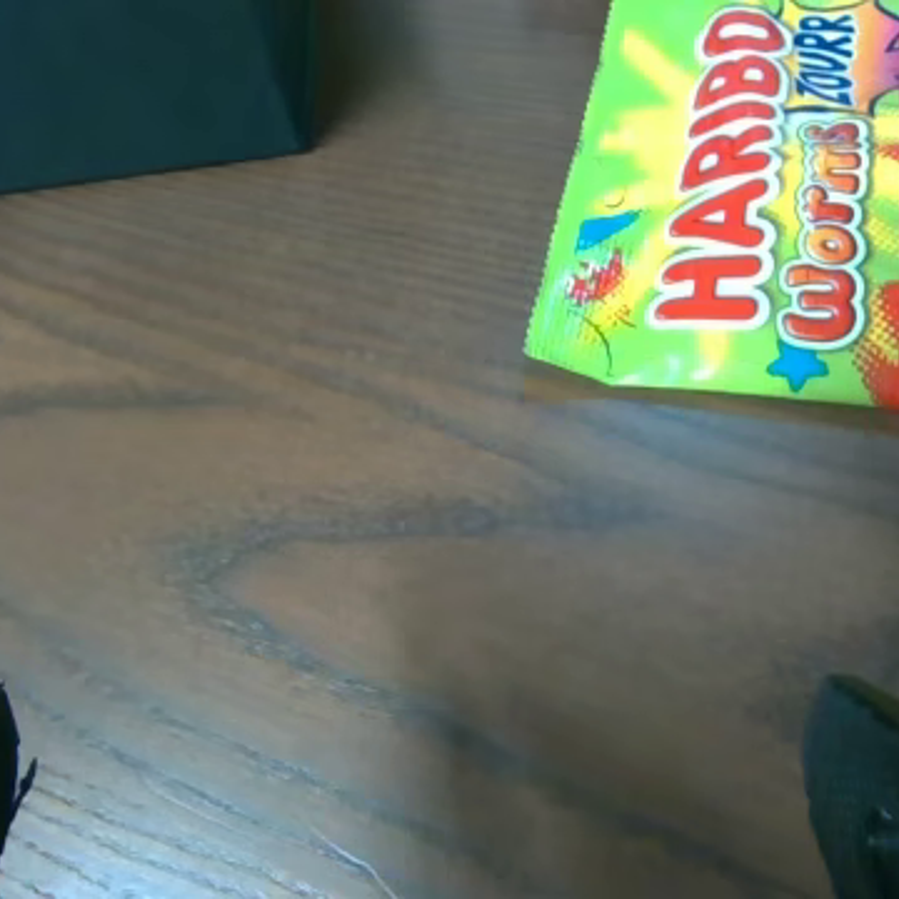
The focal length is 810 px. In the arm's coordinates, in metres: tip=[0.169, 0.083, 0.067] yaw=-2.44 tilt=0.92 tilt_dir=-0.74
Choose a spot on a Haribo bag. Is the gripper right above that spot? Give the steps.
Haribo bag: at (885, 203)
Where the gripper would land: (463, 797)
Error right in the picture ≈ 0.104 m
Error up in the picture ≈ 0.124 m
Picture right, in the arm's axes = (cos(yaw), sin(yaw)) = (cos(-2.44), sin(-2.44)) = (-0.764, -0.645)
Picture up, in the arm's axes = (-sin(yaw), cos(yaw)) = (0.645, -0.764)
Move = error right × picture right + error up × picture up = 0.104 × (-0.764, -0.645) + 0.124 × (0.645, -0.764) = (0.001, -0.162) m
New position = tip + move = (0.169, 0.083) + (0.001, -0.162) = (0.170, -0.079) m
Length of the move = √(0.001² + (-0.162)²) = 0.162 m
Lined up (within 0.02 m)? 0.162 ≥ 0.02, so no
